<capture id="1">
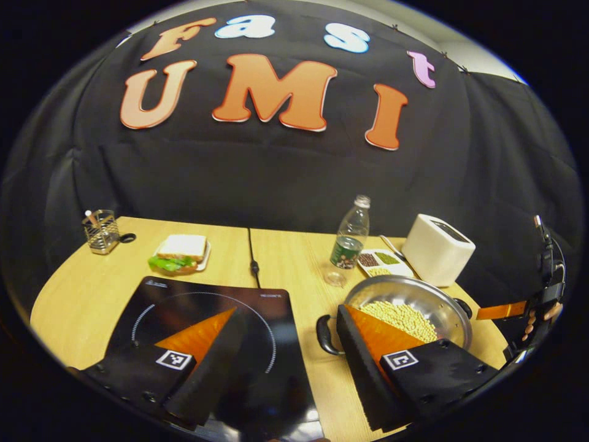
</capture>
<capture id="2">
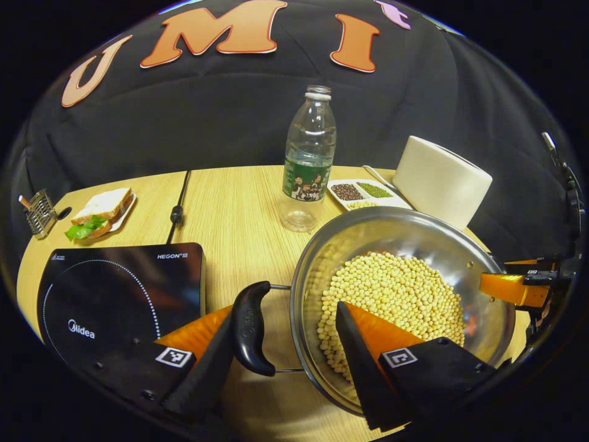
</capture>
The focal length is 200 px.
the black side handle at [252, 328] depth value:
10.3 cm.
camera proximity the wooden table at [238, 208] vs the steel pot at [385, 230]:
The steel pot.
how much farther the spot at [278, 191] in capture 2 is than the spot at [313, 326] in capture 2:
24.2 cm.
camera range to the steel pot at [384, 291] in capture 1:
34.9 cm.
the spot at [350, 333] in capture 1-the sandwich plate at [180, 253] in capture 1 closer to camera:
The spot at [350, 333] in capture 1.
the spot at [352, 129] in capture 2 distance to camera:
48.2 cm.
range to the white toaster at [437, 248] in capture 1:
43.1 cm.
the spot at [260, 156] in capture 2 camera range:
50.7 cm.
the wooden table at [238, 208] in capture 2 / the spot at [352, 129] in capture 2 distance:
40.3 cm.
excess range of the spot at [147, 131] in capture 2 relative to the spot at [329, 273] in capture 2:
15.1 cm.
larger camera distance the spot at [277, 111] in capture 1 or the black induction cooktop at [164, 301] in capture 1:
The spot at [277, 111] in capture 1.
